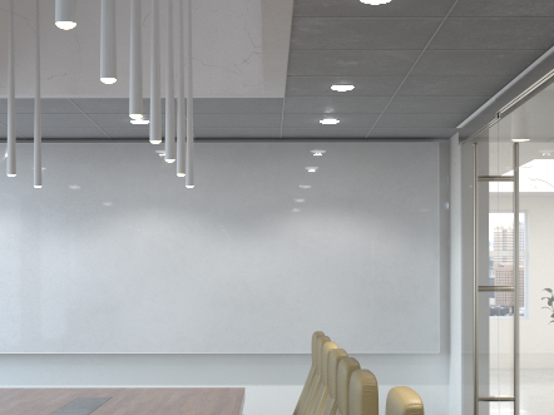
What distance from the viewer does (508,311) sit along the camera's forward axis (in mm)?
9794

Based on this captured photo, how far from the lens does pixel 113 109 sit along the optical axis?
36.3ft

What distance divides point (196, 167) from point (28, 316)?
104 inches

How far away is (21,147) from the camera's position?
42.9 feet

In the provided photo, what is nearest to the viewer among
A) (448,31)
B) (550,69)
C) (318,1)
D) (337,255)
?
(318,1)

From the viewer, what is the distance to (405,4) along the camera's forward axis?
275 inches

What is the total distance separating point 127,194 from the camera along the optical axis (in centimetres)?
1304

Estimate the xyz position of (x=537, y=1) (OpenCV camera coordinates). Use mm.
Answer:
(1597, -1257, 6947)

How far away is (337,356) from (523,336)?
365 cm

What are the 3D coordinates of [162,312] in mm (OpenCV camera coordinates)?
(-1343, 1233, 12950)

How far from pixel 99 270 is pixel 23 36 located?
364 cm

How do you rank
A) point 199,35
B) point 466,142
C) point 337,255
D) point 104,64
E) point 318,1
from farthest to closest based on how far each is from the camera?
1. point 337,255
2. point 466,142
3. point 199,35
4. point 318,1
5. point 104,64

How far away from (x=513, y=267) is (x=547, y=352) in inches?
52.8

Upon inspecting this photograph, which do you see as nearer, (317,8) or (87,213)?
(317,8)

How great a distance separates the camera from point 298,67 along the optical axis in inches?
352

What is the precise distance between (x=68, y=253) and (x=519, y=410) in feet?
19.4

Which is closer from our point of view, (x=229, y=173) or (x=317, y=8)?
(x=317, y=8)

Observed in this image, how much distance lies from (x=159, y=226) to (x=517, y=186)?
491 centimetres

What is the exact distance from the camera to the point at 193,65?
33.2ft

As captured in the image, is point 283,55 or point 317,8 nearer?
point 317,8

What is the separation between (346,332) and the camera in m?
12.9

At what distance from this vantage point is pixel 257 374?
43.0 ft

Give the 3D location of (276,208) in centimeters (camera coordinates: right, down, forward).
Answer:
(-1, 2, 1305)
